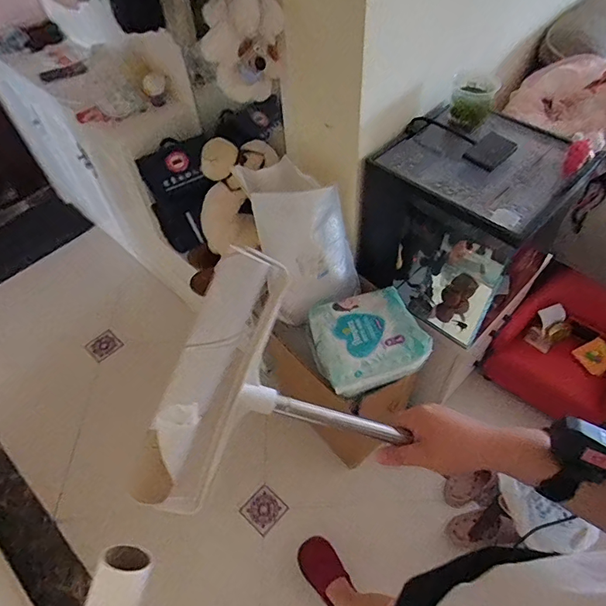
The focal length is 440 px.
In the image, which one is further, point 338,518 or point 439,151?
point 338,518

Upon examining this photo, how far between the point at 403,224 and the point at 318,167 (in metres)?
0.30

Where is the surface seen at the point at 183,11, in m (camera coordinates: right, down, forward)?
(-0.290, -0.708, 1.132)

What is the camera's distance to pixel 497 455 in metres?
0.41

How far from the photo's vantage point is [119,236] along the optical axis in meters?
2.20

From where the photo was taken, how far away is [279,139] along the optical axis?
120.6cm

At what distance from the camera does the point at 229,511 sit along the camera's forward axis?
4.582ft

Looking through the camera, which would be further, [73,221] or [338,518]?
[73,221]

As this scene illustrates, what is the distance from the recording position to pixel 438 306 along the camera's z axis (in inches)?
50.37

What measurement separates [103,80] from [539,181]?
4.259 feet

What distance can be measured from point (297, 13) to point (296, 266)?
54.2cm

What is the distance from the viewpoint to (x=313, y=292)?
1.21 metres

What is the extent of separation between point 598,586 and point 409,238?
1132 millimetres

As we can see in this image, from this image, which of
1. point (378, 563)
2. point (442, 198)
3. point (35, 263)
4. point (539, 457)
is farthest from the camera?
point (35, 263)

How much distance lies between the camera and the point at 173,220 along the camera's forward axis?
145.5 cm

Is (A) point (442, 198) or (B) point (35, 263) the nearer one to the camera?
(A) point (442, 198)

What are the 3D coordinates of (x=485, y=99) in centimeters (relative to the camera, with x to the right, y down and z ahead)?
(46.1, -51.1, 111.5)

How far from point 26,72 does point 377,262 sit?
1527mm

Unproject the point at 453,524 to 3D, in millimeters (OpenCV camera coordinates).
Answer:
(478, 706, 1321)

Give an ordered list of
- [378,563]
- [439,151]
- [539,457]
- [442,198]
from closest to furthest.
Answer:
[539,457] < [442,198] < [439,151] < [378,563]

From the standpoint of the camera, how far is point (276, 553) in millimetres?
1376

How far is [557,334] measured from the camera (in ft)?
5.22

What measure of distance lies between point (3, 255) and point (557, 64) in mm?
2510
